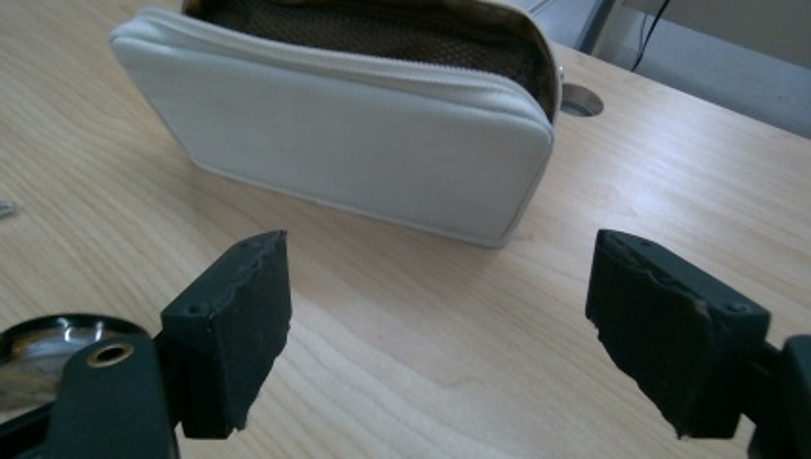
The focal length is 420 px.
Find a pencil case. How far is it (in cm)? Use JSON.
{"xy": [370, 106], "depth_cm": 17.4}
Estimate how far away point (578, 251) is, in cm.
24.6
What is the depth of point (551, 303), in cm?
22.3
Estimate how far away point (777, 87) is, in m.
1.618
